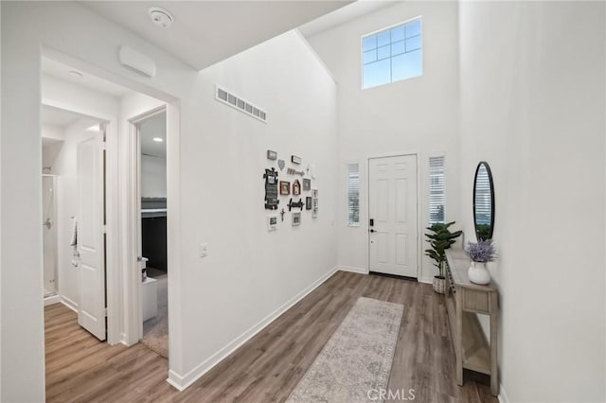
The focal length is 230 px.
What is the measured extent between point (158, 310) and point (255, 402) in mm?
2202

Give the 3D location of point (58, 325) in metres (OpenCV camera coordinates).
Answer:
(-2.90, 1.48, 2.75)

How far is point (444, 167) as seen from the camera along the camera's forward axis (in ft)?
13.5

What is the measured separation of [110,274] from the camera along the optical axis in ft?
7.94

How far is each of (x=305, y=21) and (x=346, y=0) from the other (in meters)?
0.28

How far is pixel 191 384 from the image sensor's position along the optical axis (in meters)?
1.88

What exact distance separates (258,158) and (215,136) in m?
0.63

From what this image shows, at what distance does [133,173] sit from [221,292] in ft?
4.95

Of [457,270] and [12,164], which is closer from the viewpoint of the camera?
[12,164]

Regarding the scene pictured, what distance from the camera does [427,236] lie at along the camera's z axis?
420cm

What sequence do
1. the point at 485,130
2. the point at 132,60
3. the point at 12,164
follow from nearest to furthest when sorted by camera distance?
the point at 12,164, the point at 132,60, the point at 485,130

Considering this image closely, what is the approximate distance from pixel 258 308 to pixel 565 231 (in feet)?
8.58

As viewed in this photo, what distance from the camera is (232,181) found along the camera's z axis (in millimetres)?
2350

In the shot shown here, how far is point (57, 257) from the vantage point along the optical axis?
137 inches

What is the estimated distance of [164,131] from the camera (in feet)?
12.9

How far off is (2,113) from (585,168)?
2.44 m

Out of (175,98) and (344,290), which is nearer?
(175,98)

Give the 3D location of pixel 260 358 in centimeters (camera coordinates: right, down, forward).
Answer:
(-40, 149, 220)

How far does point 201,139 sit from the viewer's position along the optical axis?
2021 mm

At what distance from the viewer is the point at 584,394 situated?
86 centimetres

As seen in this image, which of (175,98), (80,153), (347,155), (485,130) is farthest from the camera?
(347,155)

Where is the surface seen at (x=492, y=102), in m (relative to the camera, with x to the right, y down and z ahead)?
(1.69, -0.88, 2.06)

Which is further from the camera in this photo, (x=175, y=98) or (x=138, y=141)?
(x=138, y=141)
